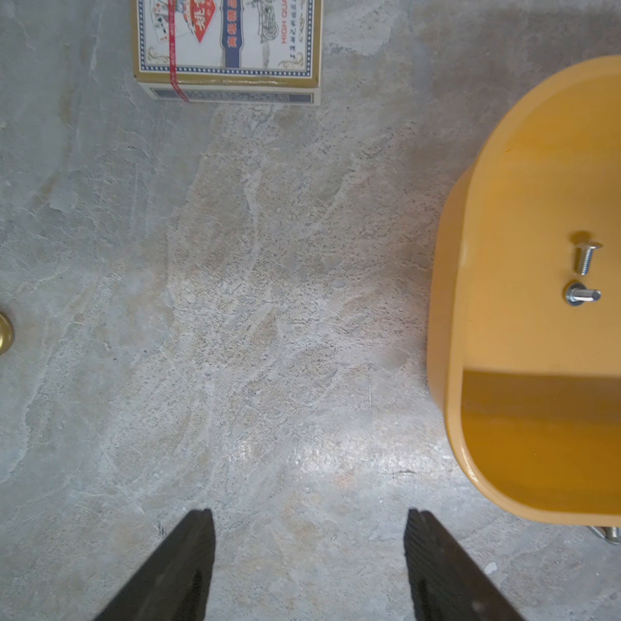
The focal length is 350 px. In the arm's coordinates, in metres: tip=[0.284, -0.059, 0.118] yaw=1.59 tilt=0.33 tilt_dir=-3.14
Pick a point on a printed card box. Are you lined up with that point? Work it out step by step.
Printed card box: pixel (229, 47)
Spot straight below the gripper: (311, 391)
Error right in the image ~ -0.036 m
Error up in the image ~ 0.160 m
Image right, in the arm's axes = (cos(yaw), sin(yaw)) = (cos(1.59), sin(1.59)) = (-0.019, 1.000)
Image up, in the arm's axes = (-sin(yaw), cos(yaw)) = (-1.000, -0.019)
Move = error right * image right + error up * image up = -0.036 * (-0.019, 1.000) + 0.160 * (-1.000, -0.019) = (-0.159, -0.039) m
Goal = tip + move = (0.284, -0.059) + (-0.159, -0.039) = (0.125, -0.098) m
Distance to move = sqrt((-0.159)**2 + (-0.039)**2) = 0.164 m
Lined up (within 0.02 m)? 0.164 >= 0.02, so no
